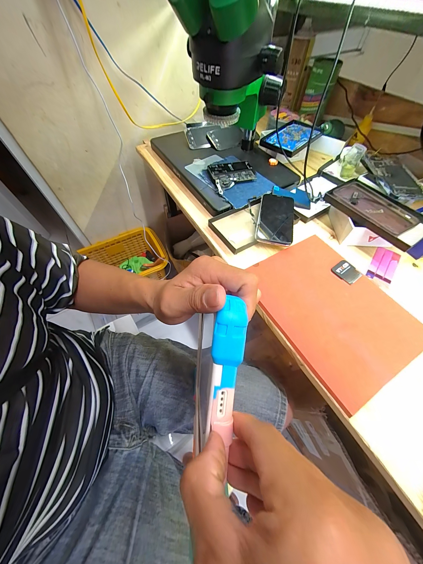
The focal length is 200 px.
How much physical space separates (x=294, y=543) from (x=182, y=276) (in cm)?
15.5

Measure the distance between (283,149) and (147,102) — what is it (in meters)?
0.42

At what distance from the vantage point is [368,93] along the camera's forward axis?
53.4cm

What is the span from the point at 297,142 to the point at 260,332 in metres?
0.67

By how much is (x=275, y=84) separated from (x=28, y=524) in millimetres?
746

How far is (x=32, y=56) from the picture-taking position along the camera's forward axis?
0.42 metres

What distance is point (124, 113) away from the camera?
1.683ft

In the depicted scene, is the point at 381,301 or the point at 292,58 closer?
the point at 381,301

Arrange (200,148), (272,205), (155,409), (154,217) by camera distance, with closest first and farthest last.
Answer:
(155,409), (272,205), (200,148), (154,217)

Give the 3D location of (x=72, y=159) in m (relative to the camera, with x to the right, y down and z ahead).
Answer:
(-0.417, -0.366, 0.601)

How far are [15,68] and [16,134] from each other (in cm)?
13.3

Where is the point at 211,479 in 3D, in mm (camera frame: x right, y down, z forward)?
(0, 103, 105)

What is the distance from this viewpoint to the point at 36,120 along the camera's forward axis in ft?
1.64

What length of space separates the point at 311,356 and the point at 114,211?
0.81 meters

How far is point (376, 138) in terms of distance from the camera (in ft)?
1.75

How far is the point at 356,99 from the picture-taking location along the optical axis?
552mm

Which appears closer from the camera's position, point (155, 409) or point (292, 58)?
point (155, 409)

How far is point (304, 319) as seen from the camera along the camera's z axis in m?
0.31

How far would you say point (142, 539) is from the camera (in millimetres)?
309

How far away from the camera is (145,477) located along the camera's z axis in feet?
1.15

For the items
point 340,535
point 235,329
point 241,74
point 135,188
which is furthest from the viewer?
point 135,188

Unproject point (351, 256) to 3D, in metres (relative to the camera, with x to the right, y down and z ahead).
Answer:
(0.268, -0.049, 0.384)

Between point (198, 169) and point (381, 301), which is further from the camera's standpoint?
point (198, 169)
